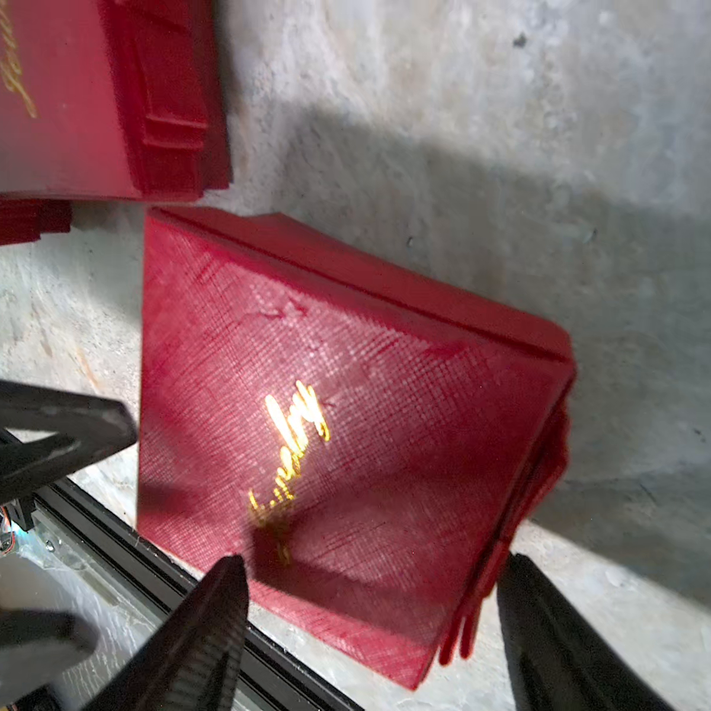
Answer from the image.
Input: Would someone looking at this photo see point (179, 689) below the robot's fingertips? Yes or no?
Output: Yes.
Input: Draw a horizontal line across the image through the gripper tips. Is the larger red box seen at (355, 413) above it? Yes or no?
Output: Yes.
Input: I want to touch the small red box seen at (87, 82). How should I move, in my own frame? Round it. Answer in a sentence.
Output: The arm brings its fingertips to the small red box seen at (87, 82) by translating the gripper 3 in left, 4 in up and 2 in forward.
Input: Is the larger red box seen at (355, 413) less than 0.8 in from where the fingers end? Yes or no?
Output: No
